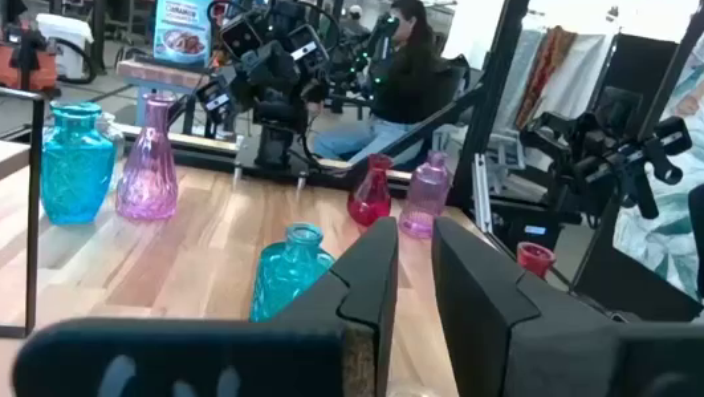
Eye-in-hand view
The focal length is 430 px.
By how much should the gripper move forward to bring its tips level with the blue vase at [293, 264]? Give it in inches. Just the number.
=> 7.4
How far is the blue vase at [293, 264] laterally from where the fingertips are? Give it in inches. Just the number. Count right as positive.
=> -3.1
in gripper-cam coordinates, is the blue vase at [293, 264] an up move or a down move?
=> down
